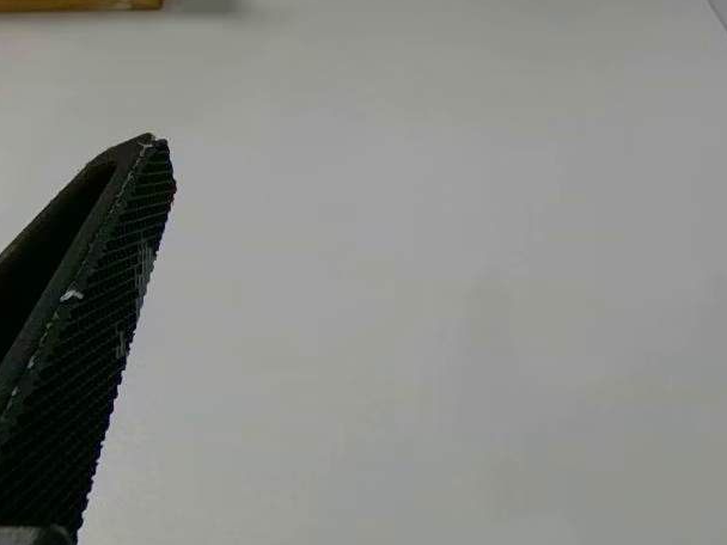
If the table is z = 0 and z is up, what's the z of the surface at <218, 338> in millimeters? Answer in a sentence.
The surface at <218, 338> is 0 mm above the table.
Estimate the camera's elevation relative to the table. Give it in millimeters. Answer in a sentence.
The lens's height over the table is 277 mm.
